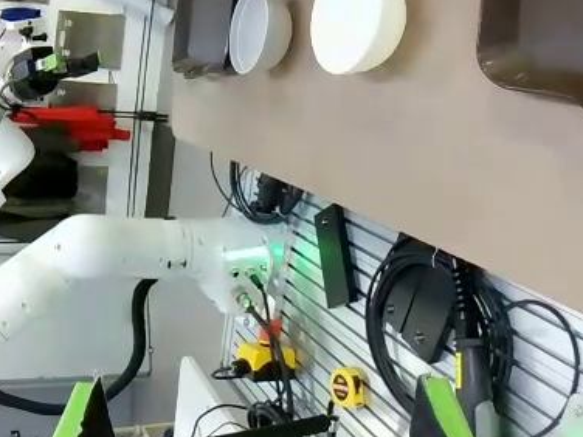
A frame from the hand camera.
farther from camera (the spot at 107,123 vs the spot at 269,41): The spot at 107,123
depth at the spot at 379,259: 76.2 centimeters
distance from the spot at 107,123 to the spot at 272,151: 350.5 centimeters
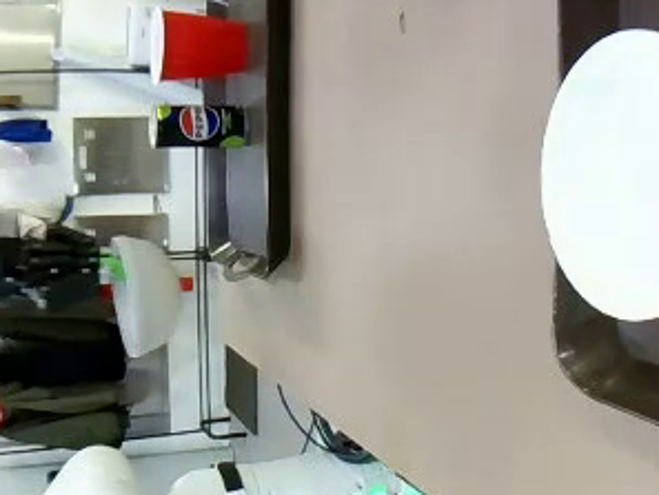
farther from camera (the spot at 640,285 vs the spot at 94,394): The spot at 94,394
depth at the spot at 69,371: 394.3 centimeters
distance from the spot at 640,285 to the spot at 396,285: 33.7 centimeters
